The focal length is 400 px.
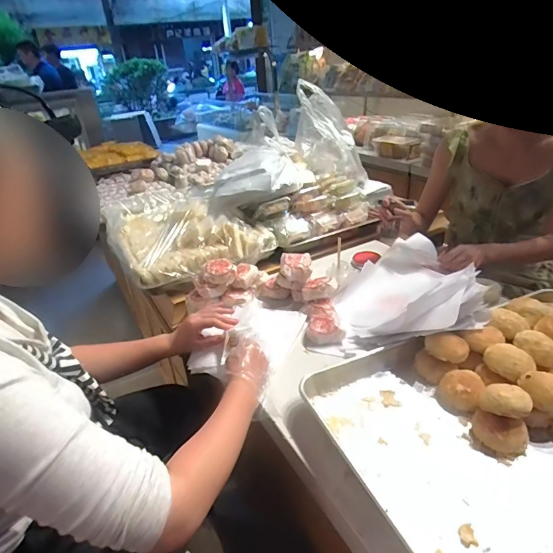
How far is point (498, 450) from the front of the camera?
1.767 feet

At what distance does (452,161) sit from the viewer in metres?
1.068

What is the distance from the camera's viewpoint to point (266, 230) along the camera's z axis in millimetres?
1089

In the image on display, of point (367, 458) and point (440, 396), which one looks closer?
point (367, 458)

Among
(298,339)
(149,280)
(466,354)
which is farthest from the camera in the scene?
(149,280)

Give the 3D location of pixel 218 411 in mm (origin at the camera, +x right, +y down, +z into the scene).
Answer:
(-83, 192, 568)

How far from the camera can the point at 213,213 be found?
116.1cm

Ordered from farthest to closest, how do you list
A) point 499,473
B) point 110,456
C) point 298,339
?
1. point 298,339
2. point 499,473
3. point 110,456

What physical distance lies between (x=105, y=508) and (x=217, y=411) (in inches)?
7.70

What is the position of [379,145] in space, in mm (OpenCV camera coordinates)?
(561, -712, 2170)

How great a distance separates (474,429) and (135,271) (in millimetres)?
779

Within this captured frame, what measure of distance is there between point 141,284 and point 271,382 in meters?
0.439

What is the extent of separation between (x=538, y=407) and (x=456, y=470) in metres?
0.150

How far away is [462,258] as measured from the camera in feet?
2.933

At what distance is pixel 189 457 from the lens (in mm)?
495

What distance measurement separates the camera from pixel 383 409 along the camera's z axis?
0.625m

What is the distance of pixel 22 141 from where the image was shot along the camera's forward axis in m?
0.516

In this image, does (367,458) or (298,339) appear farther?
(298,339)

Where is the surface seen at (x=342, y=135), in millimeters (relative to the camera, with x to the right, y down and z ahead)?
(226, -482, 1365)

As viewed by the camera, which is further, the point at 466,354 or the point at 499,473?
the point at 466,354

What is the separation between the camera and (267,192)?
1123 millimetres

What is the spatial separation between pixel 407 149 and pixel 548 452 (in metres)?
1.782

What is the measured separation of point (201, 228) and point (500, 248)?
2.379 feet
